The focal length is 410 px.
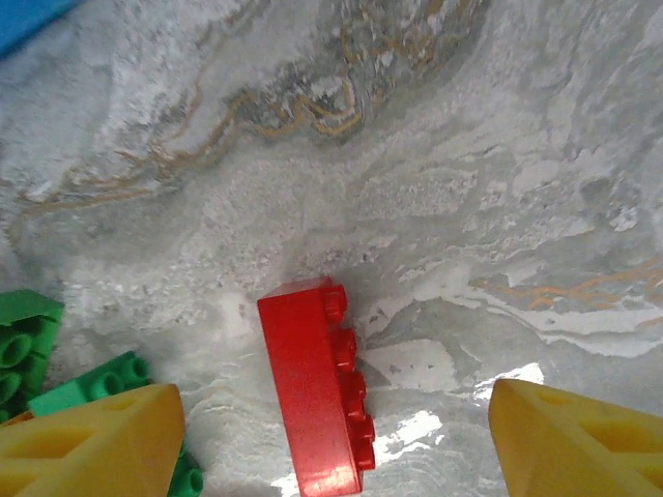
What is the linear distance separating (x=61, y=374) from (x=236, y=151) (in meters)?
0.12

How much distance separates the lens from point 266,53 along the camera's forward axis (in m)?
0.15

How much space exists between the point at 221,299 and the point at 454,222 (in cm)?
9.1

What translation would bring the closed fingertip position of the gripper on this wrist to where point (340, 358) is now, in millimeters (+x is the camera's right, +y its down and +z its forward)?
(1, -2, 30)

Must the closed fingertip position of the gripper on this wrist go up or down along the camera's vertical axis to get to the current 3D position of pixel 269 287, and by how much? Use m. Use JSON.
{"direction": "up", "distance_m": 0.021}

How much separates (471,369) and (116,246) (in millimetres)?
143

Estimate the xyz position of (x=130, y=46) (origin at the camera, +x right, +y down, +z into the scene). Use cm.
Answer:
(-7.7, -7.7, 15.3)

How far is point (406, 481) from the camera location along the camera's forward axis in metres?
0.15

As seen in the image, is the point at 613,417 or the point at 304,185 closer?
the point at 613,417

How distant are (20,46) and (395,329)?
0.18 metres

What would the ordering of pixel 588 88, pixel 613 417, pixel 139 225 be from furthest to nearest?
pixel 139 225
pixel 588 88
pixel 613 417

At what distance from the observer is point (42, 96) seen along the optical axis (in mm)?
158

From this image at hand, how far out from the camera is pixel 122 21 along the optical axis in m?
0.15

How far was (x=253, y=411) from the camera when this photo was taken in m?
0.16

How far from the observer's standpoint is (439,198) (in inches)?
5.63

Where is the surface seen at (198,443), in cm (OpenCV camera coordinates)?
(-5.3, 7.7, 16.0)

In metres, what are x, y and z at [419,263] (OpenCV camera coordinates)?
(0.031, 0.005, 0.145)

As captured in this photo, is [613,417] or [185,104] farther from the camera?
[185,104]

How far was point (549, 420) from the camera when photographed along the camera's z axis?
70 mm

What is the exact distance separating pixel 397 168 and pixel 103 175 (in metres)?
0.11

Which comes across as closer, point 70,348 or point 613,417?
point 613,417

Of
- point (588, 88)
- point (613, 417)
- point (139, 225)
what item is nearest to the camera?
point (613, 417)

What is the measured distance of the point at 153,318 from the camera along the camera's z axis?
15.8 cm

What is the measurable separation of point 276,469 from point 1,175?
0.16 meters

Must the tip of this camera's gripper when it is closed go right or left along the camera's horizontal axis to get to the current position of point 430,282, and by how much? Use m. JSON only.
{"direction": "right", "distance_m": 0.034}

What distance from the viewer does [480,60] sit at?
13.8cm

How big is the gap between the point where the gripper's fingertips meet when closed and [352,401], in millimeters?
35
